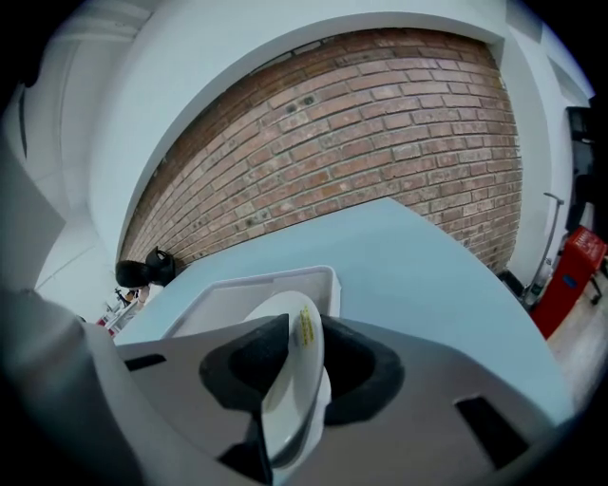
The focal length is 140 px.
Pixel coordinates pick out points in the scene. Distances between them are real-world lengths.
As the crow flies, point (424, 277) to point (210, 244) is 98 cm.
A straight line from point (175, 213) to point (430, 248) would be 122 cm long.
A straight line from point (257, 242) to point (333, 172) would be 42 cm long.
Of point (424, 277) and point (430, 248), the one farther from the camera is point (430, 248).
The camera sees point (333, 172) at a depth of 50 cm.
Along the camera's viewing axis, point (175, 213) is 75 cm out.
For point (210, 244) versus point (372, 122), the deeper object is point (210, 244).
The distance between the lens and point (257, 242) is 61 cm.
